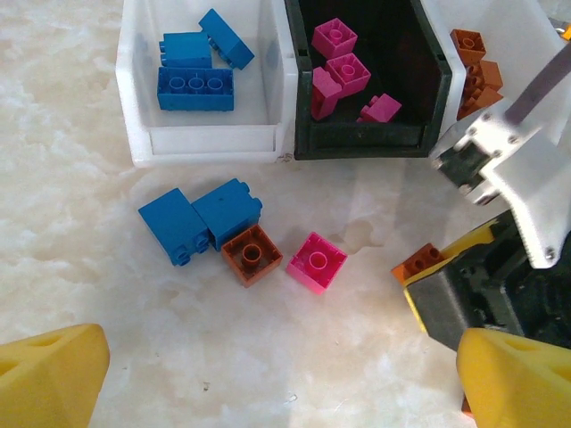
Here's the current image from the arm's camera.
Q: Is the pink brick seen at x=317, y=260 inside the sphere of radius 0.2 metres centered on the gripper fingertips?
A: yes
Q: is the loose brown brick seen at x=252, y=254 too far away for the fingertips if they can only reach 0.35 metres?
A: no
